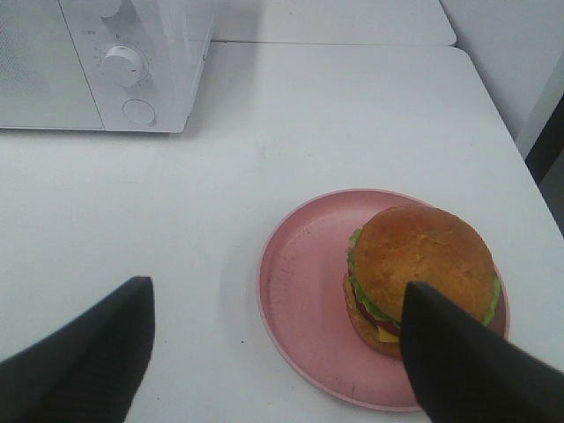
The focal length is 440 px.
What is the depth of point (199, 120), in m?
0.564
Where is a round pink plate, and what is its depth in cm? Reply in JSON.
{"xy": [300, 273], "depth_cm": 40.0}
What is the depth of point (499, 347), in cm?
8.6
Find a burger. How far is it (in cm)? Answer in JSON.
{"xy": [423, 251], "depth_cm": 28.6}
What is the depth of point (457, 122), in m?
0.563
